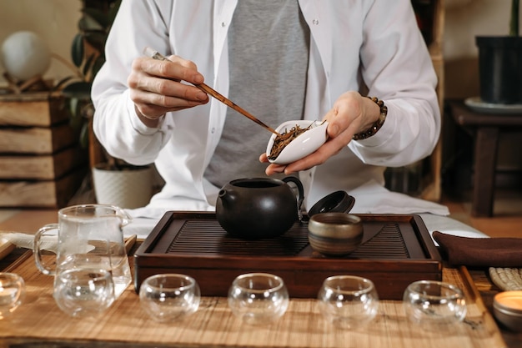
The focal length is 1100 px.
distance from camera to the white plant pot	9 feet
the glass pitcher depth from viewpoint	4 feet
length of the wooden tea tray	1 foot
